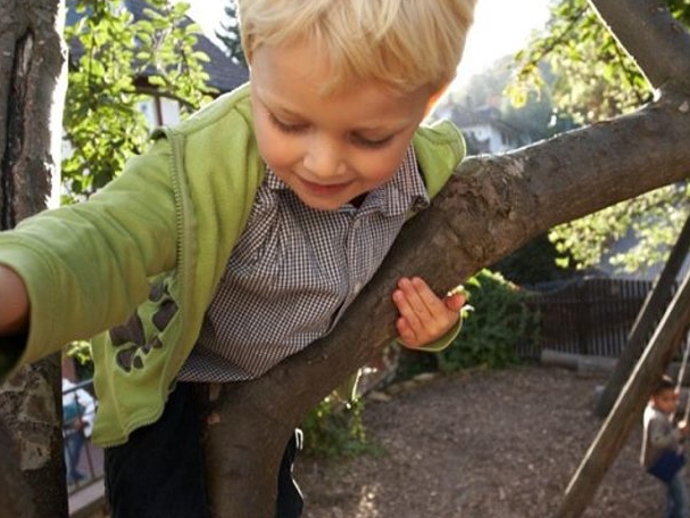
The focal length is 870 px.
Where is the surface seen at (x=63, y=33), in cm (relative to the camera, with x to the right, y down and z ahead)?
(-66, -53, 205)

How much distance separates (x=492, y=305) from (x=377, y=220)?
12462 mm

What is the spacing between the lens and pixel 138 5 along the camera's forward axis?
12840 mm

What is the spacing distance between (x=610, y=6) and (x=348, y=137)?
141 cm

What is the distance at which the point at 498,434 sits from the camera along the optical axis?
9521 millimetres

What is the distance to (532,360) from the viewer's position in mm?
13786

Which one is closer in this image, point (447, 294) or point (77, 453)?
point (447, 294)

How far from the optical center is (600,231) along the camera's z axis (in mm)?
13123

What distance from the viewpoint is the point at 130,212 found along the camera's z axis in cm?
130

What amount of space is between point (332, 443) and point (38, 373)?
7463 millimetres

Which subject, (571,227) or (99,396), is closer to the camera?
(99,396)

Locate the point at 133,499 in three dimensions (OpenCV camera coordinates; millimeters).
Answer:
(-394, 447, 1620)

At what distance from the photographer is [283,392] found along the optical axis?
1486 mm

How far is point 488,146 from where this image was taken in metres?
58.8

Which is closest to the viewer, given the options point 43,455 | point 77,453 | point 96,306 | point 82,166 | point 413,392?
point 96,306

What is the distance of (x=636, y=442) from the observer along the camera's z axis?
345 inches

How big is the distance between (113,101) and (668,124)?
11.0 feet

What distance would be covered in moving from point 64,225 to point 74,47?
10.0 meters

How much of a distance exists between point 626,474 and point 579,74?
293 inches

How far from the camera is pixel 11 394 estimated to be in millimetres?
1496

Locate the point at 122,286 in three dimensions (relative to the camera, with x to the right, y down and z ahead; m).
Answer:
(-0.30, 0.04, 1.17)

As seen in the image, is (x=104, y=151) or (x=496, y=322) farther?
(x=496, y=322)

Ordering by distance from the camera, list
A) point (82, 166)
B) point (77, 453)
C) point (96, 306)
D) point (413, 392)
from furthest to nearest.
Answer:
point (413, 392) → point (77, 453) → point (82, 166) → point (96, 306)
